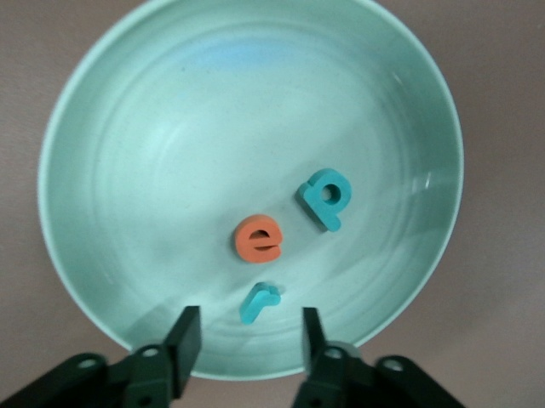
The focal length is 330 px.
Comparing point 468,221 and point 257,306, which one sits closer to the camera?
point 257,306

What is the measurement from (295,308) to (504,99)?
17.5cm

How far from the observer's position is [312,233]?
0.188 m

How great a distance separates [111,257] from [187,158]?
0.201 feet

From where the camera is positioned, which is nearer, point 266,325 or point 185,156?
point 185,156

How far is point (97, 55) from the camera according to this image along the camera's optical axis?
118 mm

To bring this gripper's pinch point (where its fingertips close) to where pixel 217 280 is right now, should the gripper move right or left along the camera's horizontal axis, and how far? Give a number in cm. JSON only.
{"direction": "left", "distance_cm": 2.1}

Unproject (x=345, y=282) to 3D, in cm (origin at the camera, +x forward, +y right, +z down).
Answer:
(20.3, 4.3, 4.8)

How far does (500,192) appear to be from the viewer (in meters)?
0.213

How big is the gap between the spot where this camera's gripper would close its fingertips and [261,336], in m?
0.041

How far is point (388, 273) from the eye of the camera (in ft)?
0.655

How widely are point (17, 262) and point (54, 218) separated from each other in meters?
0.052

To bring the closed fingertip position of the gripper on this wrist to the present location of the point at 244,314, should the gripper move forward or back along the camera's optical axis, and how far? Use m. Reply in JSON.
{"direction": "forward", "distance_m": 0.027}

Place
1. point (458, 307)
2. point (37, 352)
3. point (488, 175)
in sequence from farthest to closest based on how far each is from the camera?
1. point (458, 307)
2. point (488, 175)
3. point (37, 352)

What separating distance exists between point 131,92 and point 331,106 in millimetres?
92

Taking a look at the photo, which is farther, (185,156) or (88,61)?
(185,156)

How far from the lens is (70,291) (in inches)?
5.66

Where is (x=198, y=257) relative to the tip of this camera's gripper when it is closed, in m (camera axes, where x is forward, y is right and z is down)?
(0.014, -0.030, -0.031)

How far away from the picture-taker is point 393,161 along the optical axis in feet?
0.587

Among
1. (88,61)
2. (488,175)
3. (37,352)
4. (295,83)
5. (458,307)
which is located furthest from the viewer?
(458,307)

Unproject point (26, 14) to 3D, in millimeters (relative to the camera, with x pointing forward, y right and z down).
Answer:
(133, -100, -77)

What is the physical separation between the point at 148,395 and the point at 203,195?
97mm

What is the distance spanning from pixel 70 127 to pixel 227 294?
0.378 ft

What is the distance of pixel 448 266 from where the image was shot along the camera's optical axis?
22.5cm

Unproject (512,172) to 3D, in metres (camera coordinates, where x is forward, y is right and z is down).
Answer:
(0.210, 0.152, -0.021)

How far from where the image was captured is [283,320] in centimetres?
20.2

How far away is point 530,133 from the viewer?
0.662ft
